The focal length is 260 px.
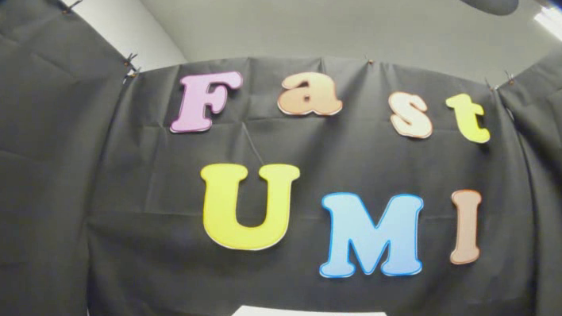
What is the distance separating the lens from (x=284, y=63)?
1.186 meters

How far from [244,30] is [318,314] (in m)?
2.945

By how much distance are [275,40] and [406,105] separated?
2131 mm

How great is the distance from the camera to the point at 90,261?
720 mm

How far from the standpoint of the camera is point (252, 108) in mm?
1042

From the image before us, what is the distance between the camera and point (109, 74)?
1.028 metres

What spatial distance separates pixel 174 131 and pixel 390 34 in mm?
2465

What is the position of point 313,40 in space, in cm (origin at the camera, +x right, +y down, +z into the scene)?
(35.5, -151.8, 255.0)

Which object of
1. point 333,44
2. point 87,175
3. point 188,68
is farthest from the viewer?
point 333,44

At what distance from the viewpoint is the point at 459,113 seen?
99.6 cm

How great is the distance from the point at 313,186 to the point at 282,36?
93.86 inches

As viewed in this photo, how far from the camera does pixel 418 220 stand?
790 mm

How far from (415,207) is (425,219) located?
0.066m

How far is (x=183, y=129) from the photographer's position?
1.018m

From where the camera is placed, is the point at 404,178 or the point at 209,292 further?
the point at 404,178

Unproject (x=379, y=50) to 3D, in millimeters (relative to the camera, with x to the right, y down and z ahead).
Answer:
(1076, -1432, 2488)

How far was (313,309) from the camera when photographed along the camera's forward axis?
684 mm

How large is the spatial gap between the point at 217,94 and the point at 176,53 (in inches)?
89.15

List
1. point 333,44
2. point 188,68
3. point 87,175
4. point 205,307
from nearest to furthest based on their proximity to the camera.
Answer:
point 205,307
point 87,175
point 188,68
point 333,44

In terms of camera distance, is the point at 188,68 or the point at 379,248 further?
the point at 188,68

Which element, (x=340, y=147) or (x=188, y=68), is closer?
(x=340, y=147)

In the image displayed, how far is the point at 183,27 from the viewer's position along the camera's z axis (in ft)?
8.115

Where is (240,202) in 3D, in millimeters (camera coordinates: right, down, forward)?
(-141, 170, 854)
